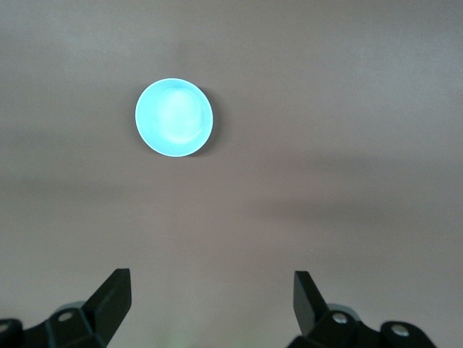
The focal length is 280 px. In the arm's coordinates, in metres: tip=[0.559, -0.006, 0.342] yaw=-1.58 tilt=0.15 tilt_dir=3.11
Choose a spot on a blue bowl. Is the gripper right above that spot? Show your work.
Blue bowl: pixel (172, 112)
Spot straight below the gripper: (225, 159)
Error right in the image ~ -0.086 m
Error up in the image ~ 0.082 m
Image right, in the arm's axes = (cos(yaw), sin(yaw)) = (cos(-1.58), sin(-1.58)) = (-0.009, -1.000)
Image up, in the arm's axes = (-sin(yaw), cos(yaw)) = (1.000, -0.009)
Move = error right * image right + error up * image up = -0.086 * (-0.009, -1.000) + 0.082 * (1.000, -0.009) = (0.083, 0.085) m
Target = tip + move = (0.559, -0.006) + (0.083, 0.085) = (0.642, 0.079) m
Length of the move = sqrt(0.083**2 + 0.085**2) = 0.119 m
Lined up (within 0.02 m)? 0.119 >= 0.02, so no
